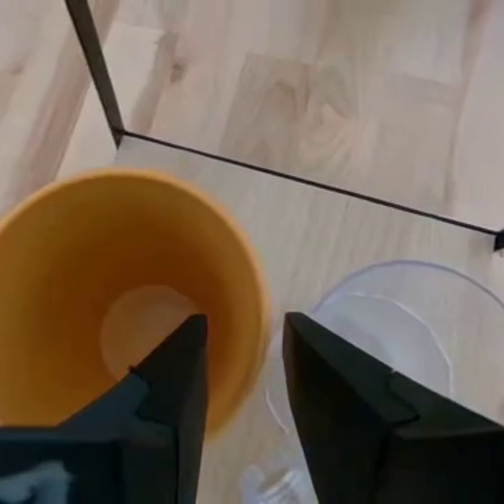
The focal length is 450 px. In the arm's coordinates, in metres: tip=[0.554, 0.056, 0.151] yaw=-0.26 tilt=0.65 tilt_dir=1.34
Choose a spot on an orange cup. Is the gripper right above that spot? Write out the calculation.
Orange cup: pixel (101, 293)
Where the gripper would land: (226, 364)
Gap right in the picture ≈ -0.046 m
Gap up in the picture ≈ 0.018 m
Picture right, in the arm's axes = (cos(yaw), sin(yaw)) = (cos(-0.26), sin(-0.26)) = (0.966, -0.257)
Picture up, in the arm's axes = (-sin(yaw), cos(yaw)) = (0.257, 0.966)
Move = gap right · picture right + gap up · picture up = -0.046 · (0.966, -0.257) + 0.018 · (0.257, 0.966) = (-0.040, 0.029) m
Target = tip + move = (0.554, 0.056) + (-0.040, 0.029) = (0.514, 0.085) m
Distance to move = √((-0.040)² + 0.029²) = 0.049 m
Lined up (within 0.02 m)? 0.049 ≥ 0.02, so no
